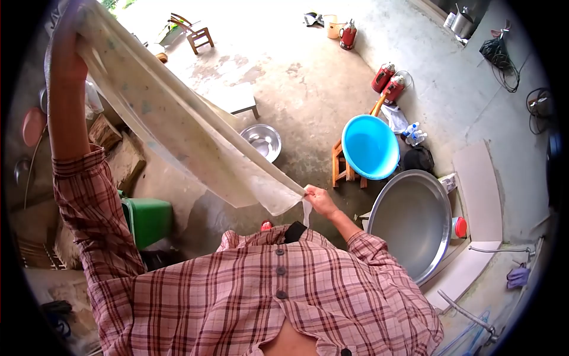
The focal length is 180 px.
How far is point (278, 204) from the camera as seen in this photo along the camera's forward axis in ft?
2.391

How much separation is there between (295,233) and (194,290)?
0.238 meters

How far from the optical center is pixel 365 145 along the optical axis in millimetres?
979

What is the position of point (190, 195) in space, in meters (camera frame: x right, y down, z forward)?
(-0.764, 0.234, 1.360)

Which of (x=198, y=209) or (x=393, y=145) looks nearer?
(x=393, y=145)

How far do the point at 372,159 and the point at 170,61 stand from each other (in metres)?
2.893

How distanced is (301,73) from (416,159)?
1396 millimetres

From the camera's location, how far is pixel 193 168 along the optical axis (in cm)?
33.6

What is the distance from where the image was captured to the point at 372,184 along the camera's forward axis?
1.280 meters

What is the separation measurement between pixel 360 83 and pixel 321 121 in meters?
0.735

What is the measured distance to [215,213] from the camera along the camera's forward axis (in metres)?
1.336

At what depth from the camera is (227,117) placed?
1.489ft

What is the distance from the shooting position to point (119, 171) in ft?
4.431

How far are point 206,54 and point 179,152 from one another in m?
2.365

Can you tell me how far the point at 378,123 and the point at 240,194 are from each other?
2.836 feet

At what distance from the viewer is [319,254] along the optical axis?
0.781 ft

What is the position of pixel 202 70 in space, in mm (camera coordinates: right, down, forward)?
(-964, -1159, 1818)

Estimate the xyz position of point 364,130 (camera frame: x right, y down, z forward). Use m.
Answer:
(0.470, -0.214, 0.964)

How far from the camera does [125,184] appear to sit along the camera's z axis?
1.315m

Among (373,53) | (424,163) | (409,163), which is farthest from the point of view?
(373,53)

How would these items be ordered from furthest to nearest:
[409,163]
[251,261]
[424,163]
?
[409,163] > [424,163] > [251,261]

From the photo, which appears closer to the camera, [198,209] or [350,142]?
[350,142]

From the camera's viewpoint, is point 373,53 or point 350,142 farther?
point 373,53
